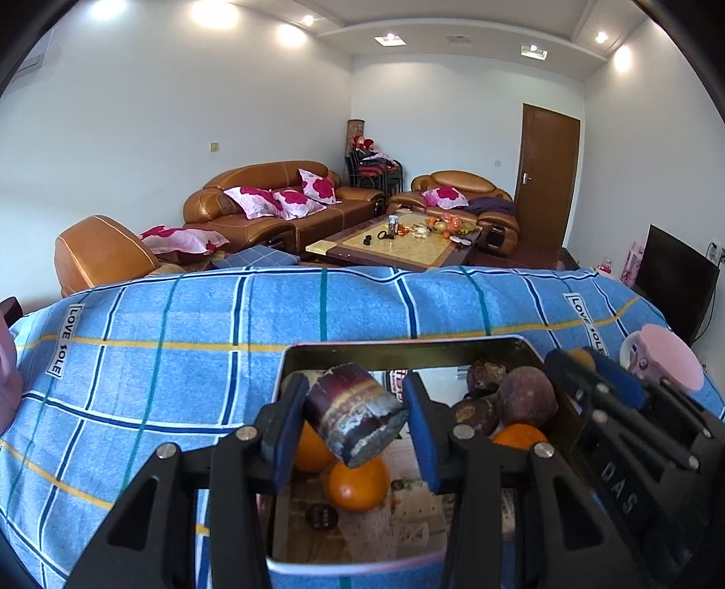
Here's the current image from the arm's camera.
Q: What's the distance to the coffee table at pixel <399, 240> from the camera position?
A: The range from the camera to the coffee table at pixel <399, 240> is 157.1 centimeters.
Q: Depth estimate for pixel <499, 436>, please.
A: The camera depth at pixel <499, 436> is 14.7 centimeters.
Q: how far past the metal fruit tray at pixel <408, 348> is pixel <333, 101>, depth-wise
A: From the camera, pixel <333, 101> is more distant than the metal fruit tray at pixel <408, 348> by 295.3 centimeters.
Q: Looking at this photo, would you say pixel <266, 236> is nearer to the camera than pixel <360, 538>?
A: Nope.
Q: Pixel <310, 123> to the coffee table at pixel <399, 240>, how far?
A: A string stretched from pixel <310, 123> to the coffee table at pixel <399, 240> would measure 258.8 centimeters.
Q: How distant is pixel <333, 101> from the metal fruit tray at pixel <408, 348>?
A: In the real scene, the metal fruit tray at pixel <408, 348> and pixel <333, 101> are separated by 425.0 centimeters, point to point.
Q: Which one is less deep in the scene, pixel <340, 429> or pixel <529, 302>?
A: In the depth comparison of pixel <340, 429> and pixel <529, 302>, the closer one is pixel <340, 429>.
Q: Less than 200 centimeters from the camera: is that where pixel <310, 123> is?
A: Nope.
